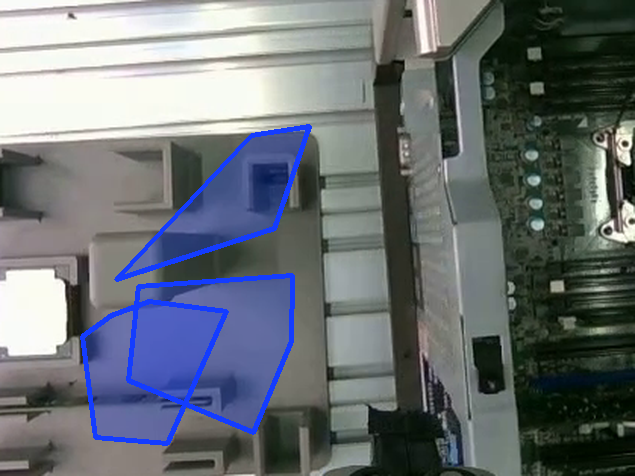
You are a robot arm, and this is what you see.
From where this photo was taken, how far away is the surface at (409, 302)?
35.7 centimeters or so.
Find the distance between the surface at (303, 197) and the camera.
Looks like 37.2 centimeters.
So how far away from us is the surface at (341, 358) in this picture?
Looks like 37.7 centimeters.
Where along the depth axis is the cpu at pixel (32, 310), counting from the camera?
It's about 36.7 centimeters away.
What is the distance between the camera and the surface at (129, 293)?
Around 23.6 centimeters.
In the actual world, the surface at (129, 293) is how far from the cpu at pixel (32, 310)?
Just about 16.3 centimeters.
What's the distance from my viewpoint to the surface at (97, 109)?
Roughly 38.5 centimeters.
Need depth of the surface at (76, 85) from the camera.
The camera is 38.6 centimeters from the surface at (76, 85).
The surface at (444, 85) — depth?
I'd estimate 22.0 centimeters.
